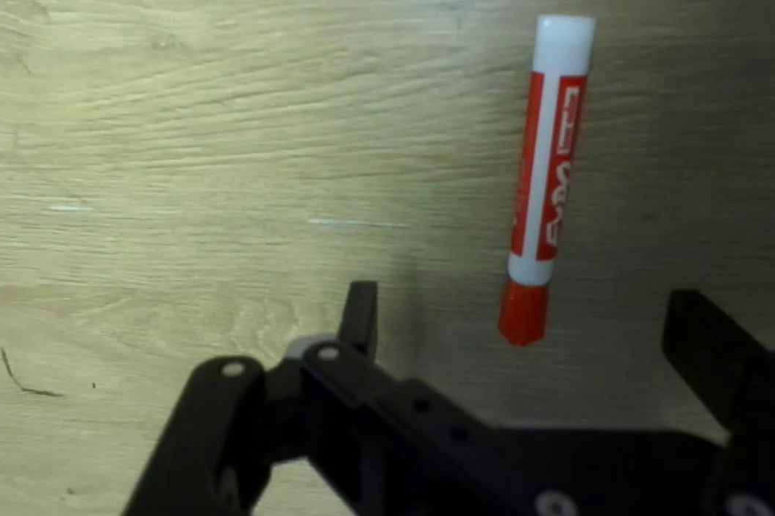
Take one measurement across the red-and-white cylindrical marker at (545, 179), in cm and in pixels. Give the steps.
Real size ≈ 1.7 cm
Edge pixels: (519, 176), (569, 183)
Size in the image = sqrt((569 - 519)^2 + (183 - 176)^2) = 50 px
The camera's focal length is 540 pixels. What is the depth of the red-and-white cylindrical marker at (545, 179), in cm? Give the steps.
Depth = focal length * real size / size in the image = 540 * 1.7 / 50 = 18.4 cm
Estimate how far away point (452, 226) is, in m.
0.21
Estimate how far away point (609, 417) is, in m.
0.23
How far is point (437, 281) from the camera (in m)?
0.22
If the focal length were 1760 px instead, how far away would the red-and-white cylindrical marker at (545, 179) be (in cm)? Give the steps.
Depth = focal length * real size / size in the image = 1760 * 1.7 / 50 = 59.8 cm
